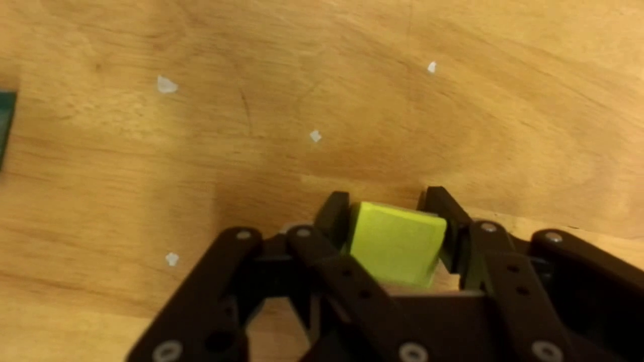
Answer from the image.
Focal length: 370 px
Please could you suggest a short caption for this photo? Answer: A black gripper with a bright yellow-green block over a wooden surface.
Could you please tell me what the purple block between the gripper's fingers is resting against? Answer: The block between the gripper's fingers is actually yellow-green, not purple.
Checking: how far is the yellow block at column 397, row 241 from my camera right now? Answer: 5.7 inches
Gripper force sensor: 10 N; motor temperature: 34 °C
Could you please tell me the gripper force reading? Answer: It is 10 N.
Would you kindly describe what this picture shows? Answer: A black gripper has its fingers around a yellow-green block above a light brown wooden surface with a few small pale marks, and part of a dark green object shows at the left edge.
